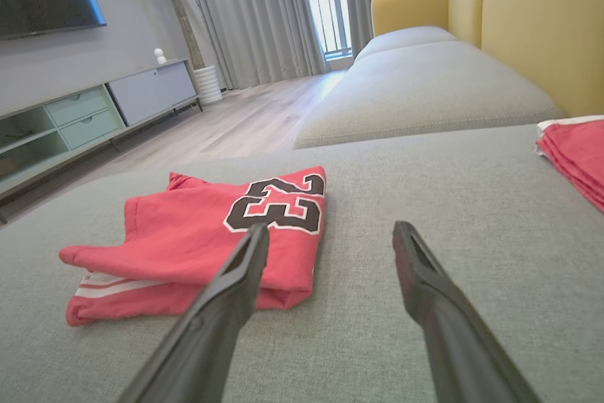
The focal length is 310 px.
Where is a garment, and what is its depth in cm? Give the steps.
Location: (201, 240)
Edges: (58, 254), (322, 233)
Apparent span = √((322 - 58)² + (254 - 233)²) = 265 px
Physical span ≈ 21.5 cm
Depth = focal length × physical span / apparent span = 310 × 21.5 / 265 = 25.2 cm
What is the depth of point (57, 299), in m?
0.272
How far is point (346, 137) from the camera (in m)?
0.628
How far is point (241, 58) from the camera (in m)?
3.727
